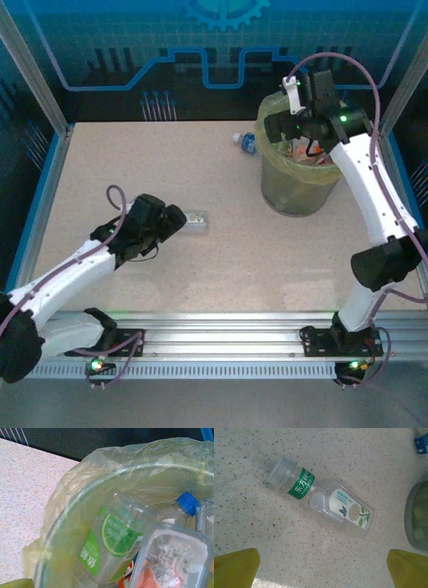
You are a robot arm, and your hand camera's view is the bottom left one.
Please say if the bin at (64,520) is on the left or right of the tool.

left

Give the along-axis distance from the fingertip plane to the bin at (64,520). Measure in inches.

3

